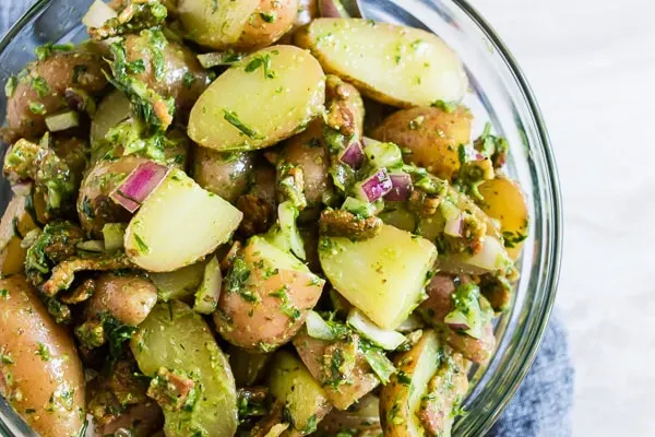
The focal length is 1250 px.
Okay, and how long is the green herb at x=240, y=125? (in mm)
16 mm.

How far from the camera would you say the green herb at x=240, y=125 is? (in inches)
16.0 in.

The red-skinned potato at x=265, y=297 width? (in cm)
3.4 cm.

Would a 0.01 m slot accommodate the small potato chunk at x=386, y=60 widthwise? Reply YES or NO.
NO.

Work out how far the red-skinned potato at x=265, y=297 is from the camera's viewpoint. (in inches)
15.6 in.

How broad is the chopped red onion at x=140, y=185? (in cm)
0.9 cm.

